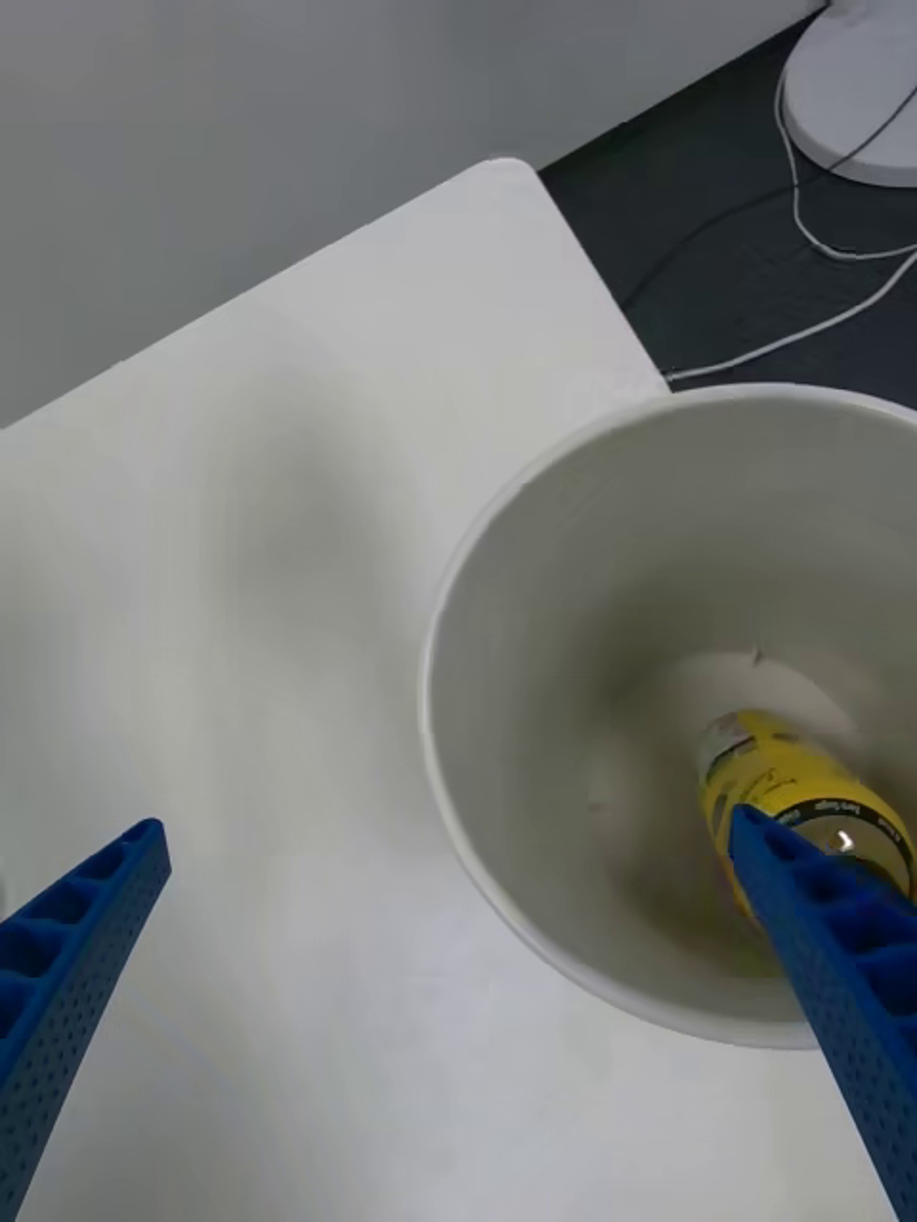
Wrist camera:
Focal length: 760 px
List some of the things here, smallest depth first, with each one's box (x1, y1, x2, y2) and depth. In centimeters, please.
1. yellow can: [697, 710, 915, 916], 31.9 cm
2. white bucket: [422, 386, 917, 1048], 37.1 cm
3. white cable: [665, 250, 917, 382], 135.1 cm
4. white cable: [774, 69, 917, 262], 142.6 cm
5. white round base: [783, 0, 917, 187], 149.6 cm

